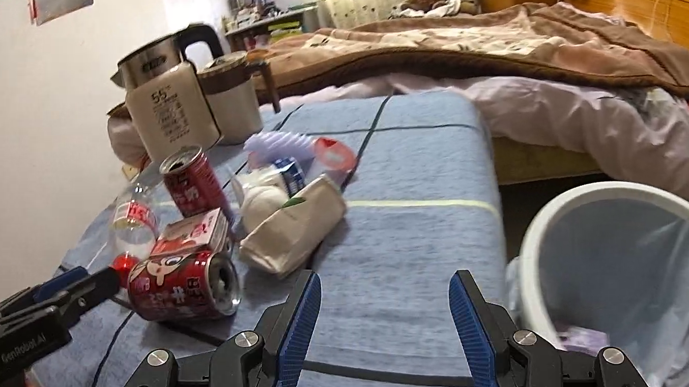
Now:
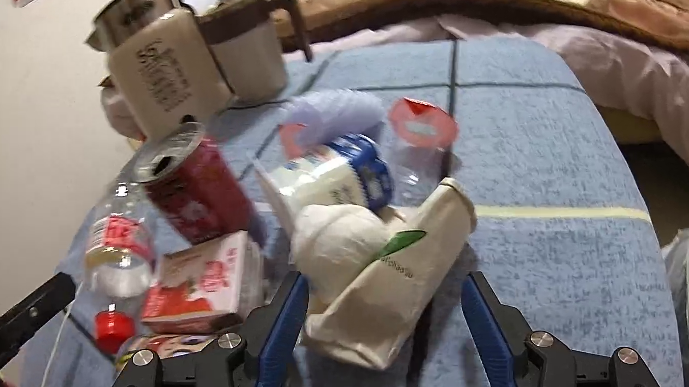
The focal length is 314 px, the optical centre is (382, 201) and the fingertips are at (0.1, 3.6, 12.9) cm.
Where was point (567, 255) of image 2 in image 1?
[408, 225]
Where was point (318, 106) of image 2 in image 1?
[265, 139]
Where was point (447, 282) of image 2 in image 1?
[328, 238]
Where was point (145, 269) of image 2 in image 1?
[153, 235]
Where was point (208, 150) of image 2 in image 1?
[203, 160]
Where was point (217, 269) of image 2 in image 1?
[201, 227]
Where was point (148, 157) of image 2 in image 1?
[165, 163]
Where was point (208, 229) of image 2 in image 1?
[199, 206]
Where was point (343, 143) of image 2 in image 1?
[279, 162]
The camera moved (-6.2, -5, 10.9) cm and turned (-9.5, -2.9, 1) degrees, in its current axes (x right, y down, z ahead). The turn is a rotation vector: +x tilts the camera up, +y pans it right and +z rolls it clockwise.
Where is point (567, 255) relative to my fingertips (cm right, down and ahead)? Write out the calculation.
Match in image 1: (408, 225)
Lens distortion: too large to triangulate
Depth: about 14.0 cm
Right of the camera: about 9.5 cm
Down from the camera: about 2.8 cm
From the fingertips = (right, down, depth) - fingertips = (9.5, 2.8, 14.0) - (0.1, 3.6, 12.9) = (9.4, -0.8, 1.1) cm
Between the fingers? no
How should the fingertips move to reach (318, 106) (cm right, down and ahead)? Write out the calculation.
Match in image 1: (265, 139)
Lens distortion: too large to triangulate
Depth: about 15.8 cm
Right of the camera: about -3.4 cm
Down from the camera: about -5.0 cm
From the fingertips = (right, down, depth) - fingertips = (-3.4, -5.0, 15.8) - (0.1, 3.6, 12.9) = (-3.5, -8.6, 2.9) cm
Between the fingers? no
